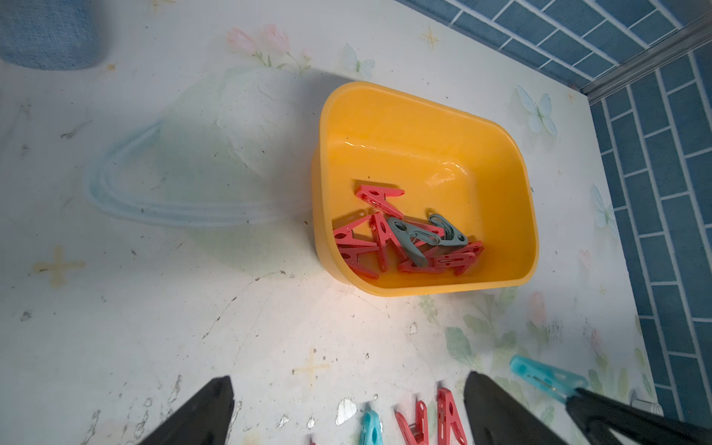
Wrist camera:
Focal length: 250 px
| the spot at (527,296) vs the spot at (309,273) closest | the spot at (309,273) |
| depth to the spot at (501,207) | 30.2 cm |
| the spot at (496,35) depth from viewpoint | 44.1 cm |
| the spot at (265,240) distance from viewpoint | 21.6 cm |
